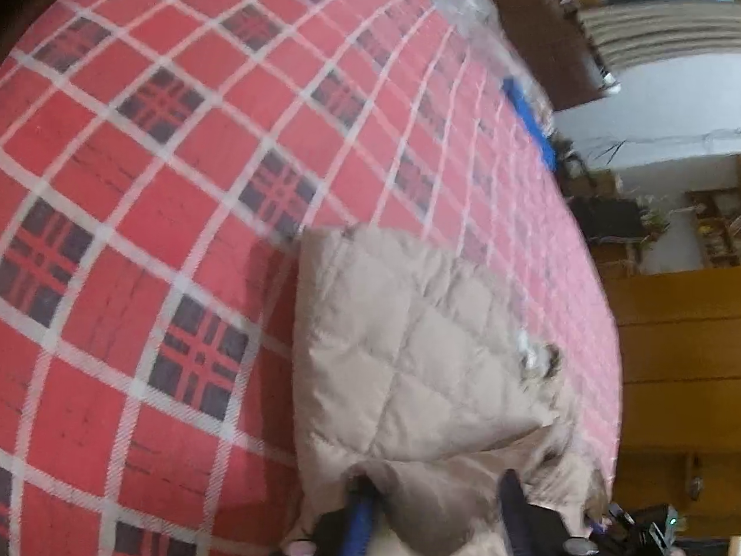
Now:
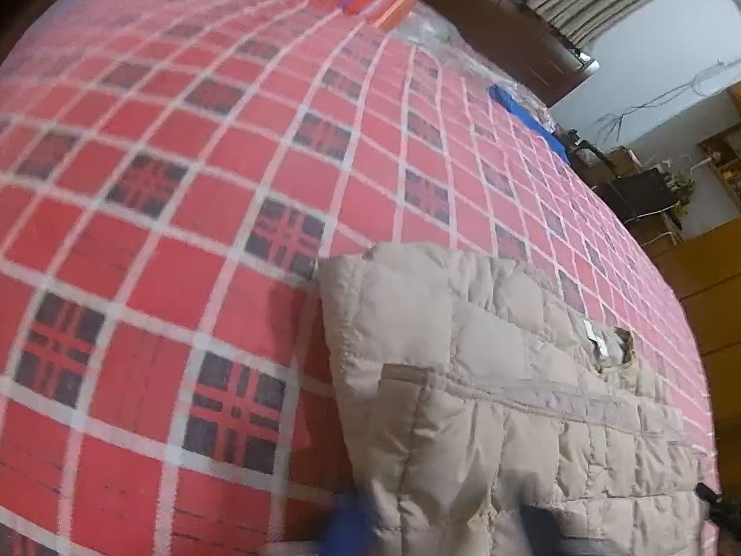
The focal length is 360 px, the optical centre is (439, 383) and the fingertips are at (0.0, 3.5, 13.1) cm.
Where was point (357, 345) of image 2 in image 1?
[325, 320]
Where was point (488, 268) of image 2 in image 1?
[449, 267]
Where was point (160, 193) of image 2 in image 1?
[172, 118]
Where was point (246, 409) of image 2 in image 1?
[209, 357]
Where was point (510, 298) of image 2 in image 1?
[461, 299]
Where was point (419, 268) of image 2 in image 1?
[390, 255]
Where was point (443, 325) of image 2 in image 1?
[400, 316]
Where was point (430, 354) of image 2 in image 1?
[384, 342]
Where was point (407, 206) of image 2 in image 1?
[394, 189]
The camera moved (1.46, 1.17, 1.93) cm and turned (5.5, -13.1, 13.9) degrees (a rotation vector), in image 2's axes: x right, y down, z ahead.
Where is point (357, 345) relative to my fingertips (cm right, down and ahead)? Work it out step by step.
In image 1: (325, 320)
Lens distortion: too large to triangulate
Depth by eye ≈ 14.7 cm
Right of the camera = (x - centre x) · depth / focal length = (357 - 439) · 14.7 / 360 = -3.3 cm
Down from the camera = (y - centre y) · depth / focal length = (345 - 383) · 14.7 / 360 = -1.6 cm
From the fingertips = (right, down, depth) - fingertips = (-3.3, -1.6, 14.7) - (0.0, 3.5, 13.1) = (-3.3, -5.1, 1.6) cm
Would closing now pinch that exact spot? no
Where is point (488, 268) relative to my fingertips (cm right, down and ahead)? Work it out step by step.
In image 1: (449, 267)
Lens distortion: small
Without the rotation = (449, 267) rotated by (-5.5, 13.1, -13.9) degrees = (507, 293)
Parallax in y = 293 - 268 = 25 px
Pixels from centre = 293 - 383 = -90 px
Depth = (focal length · move down - pixels from centre · move ahead) / parallax = (360 · 1.17 - (-90) · 1.93) / 25 = (421.2 - (-173.7)) / 25 = 594.9 / 25 = 23.8 cm
Right of the camera ≈ 3.4 cm
Down from the camera ≈ -8.0 cm
From the fingertips = (right, down, depth) - fingertips = (3.4, -8.0, 23.8) - (0.0, 3.5, 13.1) = (3.4, -11.5, 10.7) cm
Would closing now pinch that exact spot? no
